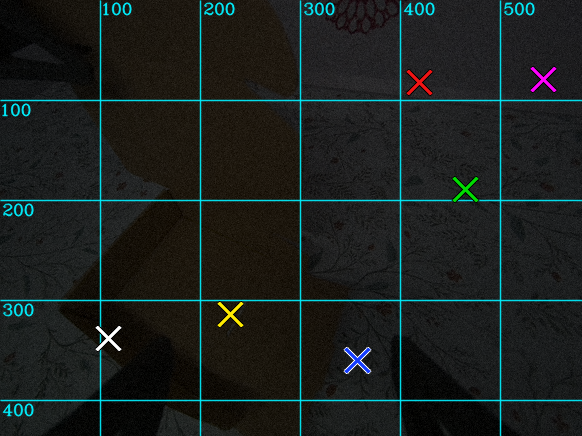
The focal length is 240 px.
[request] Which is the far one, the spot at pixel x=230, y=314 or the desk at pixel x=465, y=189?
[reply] That would be the desk at pixel x=465, y=189.
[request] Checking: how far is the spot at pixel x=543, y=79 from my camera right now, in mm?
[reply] 437 millimetres or so.
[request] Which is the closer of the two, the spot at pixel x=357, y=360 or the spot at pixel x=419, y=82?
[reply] The spot at pixel x=357, y=360 is nearer.
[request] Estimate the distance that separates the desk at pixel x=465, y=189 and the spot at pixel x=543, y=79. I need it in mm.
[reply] roughly 281 millimetres
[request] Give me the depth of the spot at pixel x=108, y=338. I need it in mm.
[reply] Somewhere near 248 millimetres.
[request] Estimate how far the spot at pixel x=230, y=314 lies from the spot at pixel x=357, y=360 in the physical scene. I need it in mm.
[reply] Best guess: 143 millimetres.
